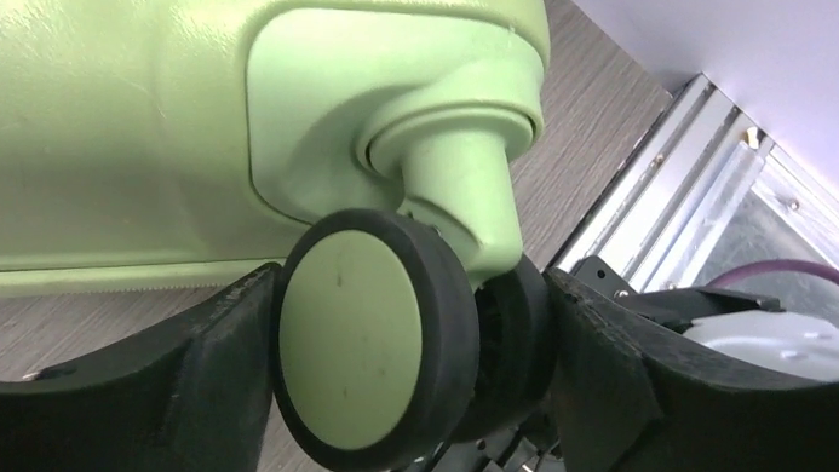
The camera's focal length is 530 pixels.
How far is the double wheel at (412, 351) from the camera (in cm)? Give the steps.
Real span ≈ 4.8 cm
Opposite edges: (412, 219), (412, 460)
Span in the image = 460 − 219 = 241 px
Depth = focal length × real span / span in the image = 530 × 4.8 / 241 = 10.6 cm
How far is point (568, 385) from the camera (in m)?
0.114
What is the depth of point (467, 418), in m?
0.123
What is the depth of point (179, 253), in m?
0.152
